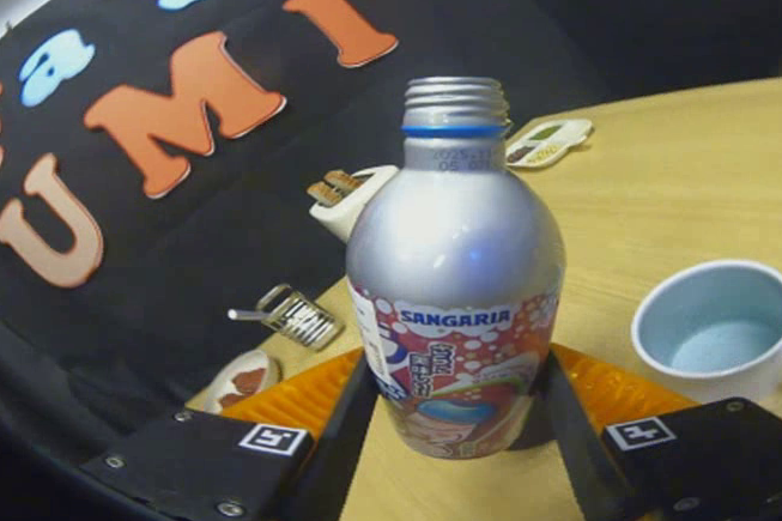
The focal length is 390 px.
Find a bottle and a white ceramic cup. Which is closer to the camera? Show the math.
Bottle: at (458, 255), depth ≈ 9.3 cm
White ceramic cup: at (717, 317), depth ≈ 15.8 cm
Compare the depths: 9.3 < 15.8
Closer to the camera: bottle
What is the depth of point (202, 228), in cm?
59.7
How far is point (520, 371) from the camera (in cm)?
11.0
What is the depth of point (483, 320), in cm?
9.6
